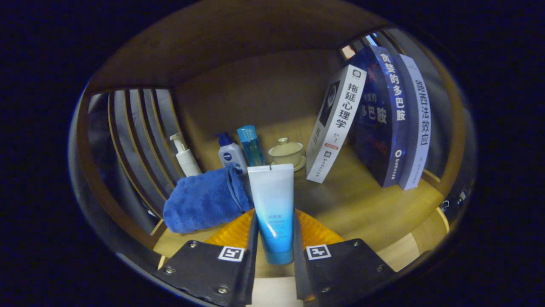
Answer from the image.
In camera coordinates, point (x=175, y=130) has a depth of 32cm.
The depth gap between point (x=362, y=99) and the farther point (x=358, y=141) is 9cm.
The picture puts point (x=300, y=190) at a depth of 26cm.
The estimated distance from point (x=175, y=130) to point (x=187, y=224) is 31cm.
